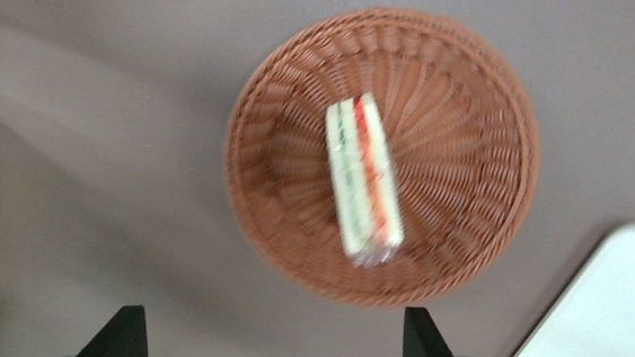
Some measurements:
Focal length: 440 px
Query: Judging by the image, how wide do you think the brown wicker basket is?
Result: roughly 28.8cm
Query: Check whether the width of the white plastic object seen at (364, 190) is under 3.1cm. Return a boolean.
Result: false
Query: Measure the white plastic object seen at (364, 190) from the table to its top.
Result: roughly 13.2cm
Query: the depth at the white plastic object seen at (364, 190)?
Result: roughly 37.3cm
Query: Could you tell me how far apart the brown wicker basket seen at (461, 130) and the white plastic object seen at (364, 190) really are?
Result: roughly 13.8cm
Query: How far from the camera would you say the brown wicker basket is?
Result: roughly 43.9cm
